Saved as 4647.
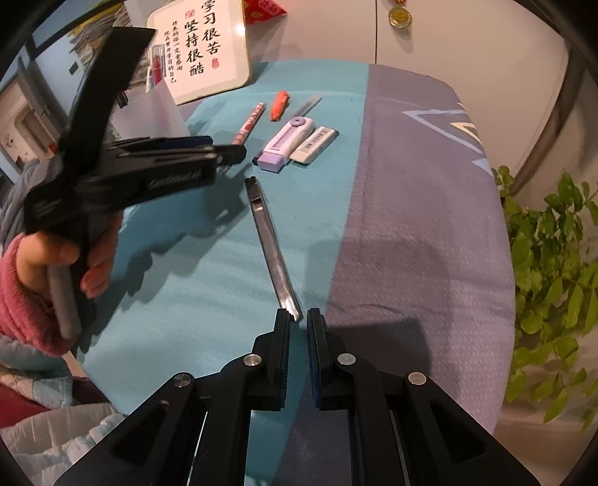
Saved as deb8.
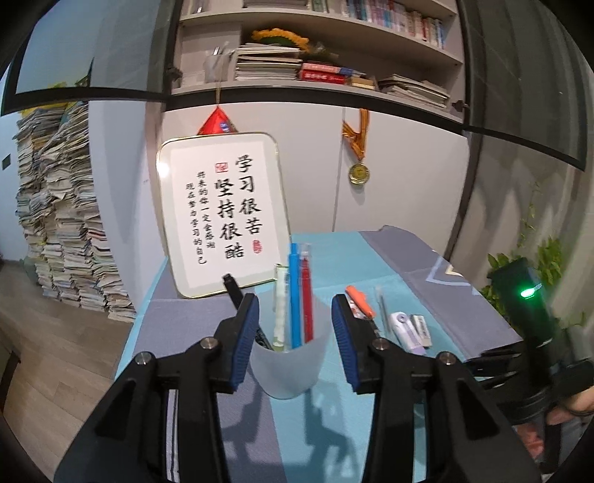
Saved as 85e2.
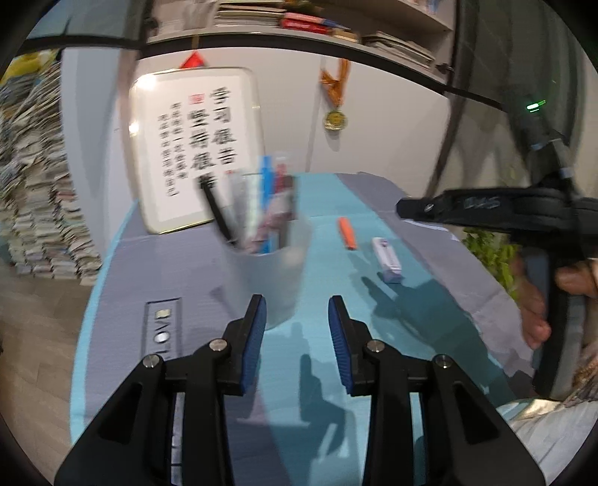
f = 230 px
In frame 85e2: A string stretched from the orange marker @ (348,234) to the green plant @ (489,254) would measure 56 centimeters.
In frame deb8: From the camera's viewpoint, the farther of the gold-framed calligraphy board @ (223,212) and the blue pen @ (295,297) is the gold-framed calligraphy board.
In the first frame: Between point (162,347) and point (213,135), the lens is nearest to point (162,347).
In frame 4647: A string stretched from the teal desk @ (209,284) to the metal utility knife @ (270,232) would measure 6 centimeters.
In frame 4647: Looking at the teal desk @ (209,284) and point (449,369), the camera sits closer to point (449,369).
